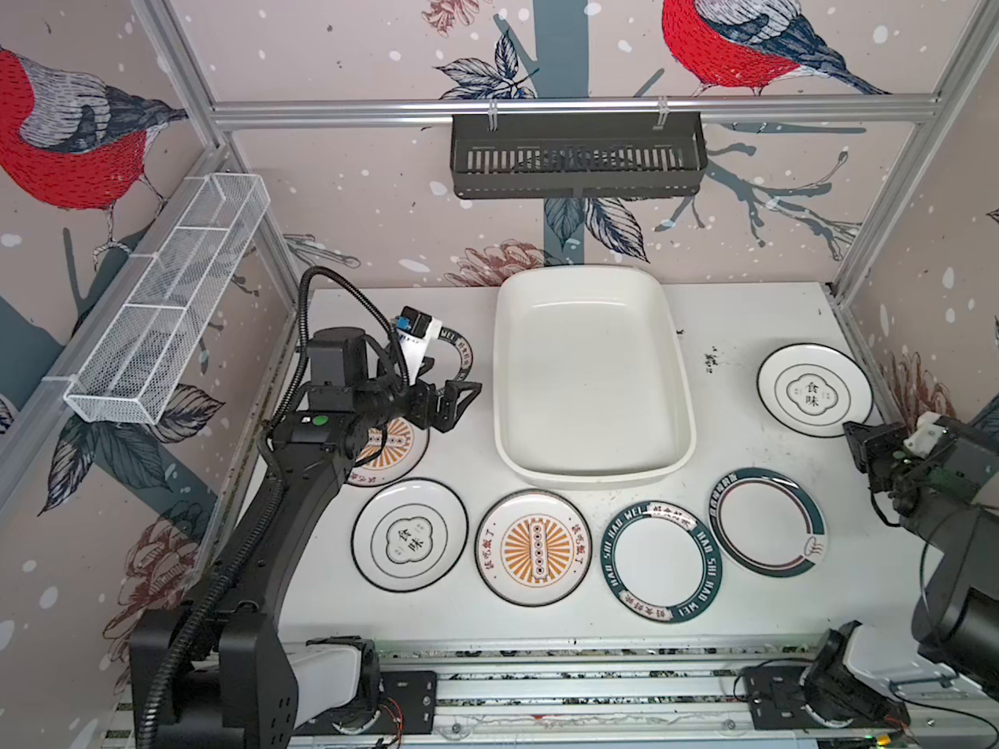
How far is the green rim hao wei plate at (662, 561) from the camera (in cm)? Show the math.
Edge pixels: (601, 561), (723, 561)
True size ≈ 18.1 cm
Size in the image = 723 - 601 = 122 px
Focal length ≈ 570 px
Depth = focal length × true size / size in the image = 570 × 18.1 / 122 = 84.6 cm
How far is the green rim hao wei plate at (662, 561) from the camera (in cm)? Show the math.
Edge pixels: (662, 499), (662, 623)
True size ≈ 17.8 cm
Size in the image = 623 - 499 = 124 px
Depth = focal length × true size / size in the image = 570 × 17.8 / 124 = 81.8 cm
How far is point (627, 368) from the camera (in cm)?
109.2
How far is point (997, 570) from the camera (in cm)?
45.7
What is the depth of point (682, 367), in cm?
98.9
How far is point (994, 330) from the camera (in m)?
0.832
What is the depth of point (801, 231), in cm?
116.4
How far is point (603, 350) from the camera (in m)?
1.118
